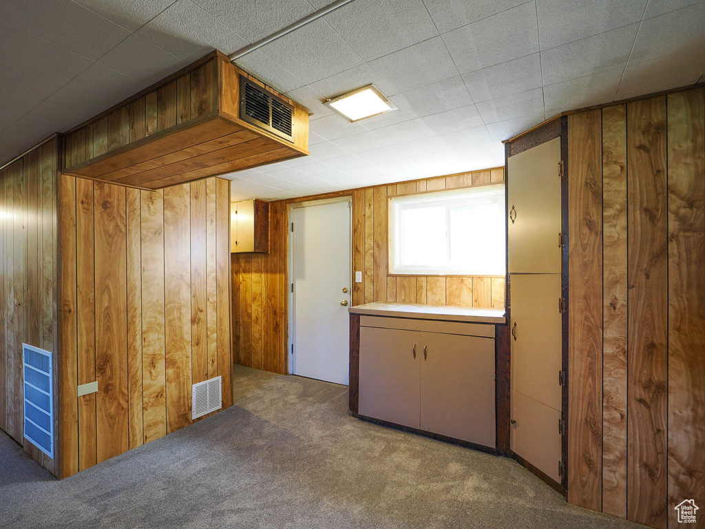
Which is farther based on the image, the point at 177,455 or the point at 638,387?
the point at 177,455

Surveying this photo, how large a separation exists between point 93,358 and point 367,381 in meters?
2.06

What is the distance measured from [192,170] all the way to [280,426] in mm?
2148

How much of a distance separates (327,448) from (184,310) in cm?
163

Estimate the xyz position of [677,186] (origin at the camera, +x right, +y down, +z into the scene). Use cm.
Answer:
(161, -39, 174)

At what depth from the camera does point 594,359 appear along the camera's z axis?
6.31ft

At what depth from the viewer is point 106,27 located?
4.15 feet

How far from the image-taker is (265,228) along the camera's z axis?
4.54 metres

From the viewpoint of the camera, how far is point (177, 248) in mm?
2947

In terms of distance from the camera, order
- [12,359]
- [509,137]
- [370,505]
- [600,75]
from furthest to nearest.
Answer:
[12,359]
[509,137]
[370,505]
[600,75]

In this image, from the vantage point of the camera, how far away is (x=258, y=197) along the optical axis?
4.35 metres

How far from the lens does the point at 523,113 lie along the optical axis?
203 cm

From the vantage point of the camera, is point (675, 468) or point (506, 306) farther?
point (506, 306)

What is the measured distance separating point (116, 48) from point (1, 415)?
135 inches

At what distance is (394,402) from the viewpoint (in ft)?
9.58

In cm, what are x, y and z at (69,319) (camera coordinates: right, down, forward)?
(-182, 35, 225)

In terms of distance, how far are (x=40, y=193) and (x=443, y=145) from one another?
9.42 feet

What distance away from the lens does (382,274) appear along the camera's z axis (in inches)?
148

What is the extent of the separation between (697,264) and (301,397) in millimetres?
3255

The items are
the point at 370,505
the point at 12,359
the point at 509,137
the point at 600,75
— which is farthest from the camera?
the point at 12,359

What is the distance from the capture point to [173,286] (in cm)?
291

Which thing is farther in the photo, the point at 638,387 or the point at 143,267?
the point at 143,267

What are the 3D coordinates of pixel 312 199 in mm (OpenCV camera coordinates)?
(-481, -790, 4242)
